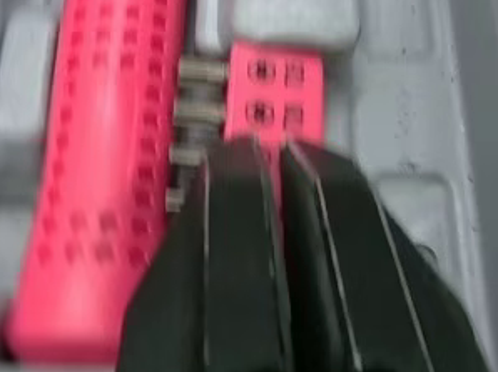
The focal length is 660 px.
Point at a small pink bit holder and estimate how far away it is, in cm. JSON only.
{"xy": [268, 90], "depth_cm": 11.1}
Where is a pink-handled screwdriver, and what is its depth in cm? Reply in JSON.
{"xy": [111, 82], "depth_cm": 10.8}
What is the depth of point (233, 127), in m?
0.109
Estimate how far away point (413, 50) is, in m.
0.127
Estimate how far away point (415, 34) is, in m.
0.129
